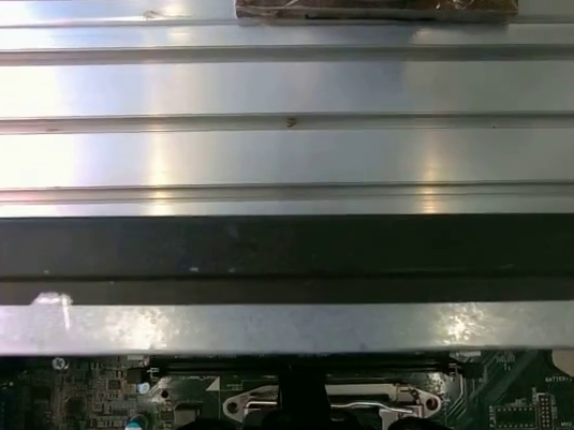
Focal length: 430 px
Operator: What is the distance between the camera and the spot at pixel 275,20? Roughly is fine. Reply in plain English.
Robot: From the lens, the spot at pixel 275,20 is about 24 centimeters away.
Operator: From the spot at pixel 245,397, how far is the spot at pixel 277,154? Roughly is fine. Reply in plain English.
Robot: The distance from the spot at pixel 245,397 to the spot at pixel 277,154 is 13 centimeters.
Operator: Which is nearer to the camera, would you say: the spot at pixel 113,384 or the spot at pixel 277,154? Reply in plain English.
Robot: Looking at the spot at pixel 113,384 and the spot at pixel 277,154, the camera sits closer to the spot at pixel 113,384.
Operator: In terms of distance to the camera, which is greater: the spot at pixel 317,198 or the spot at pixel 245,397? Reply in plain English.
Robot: Of the spot at pixel 317,198 and the spot at pixel 245,397, the more remote from the camera is the spot at pixel 317,198.
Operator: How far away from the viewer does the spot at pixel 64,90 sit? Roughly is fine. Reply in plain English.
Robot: The camera depth at the spot at pixel 64,90 is 24 centimeters.
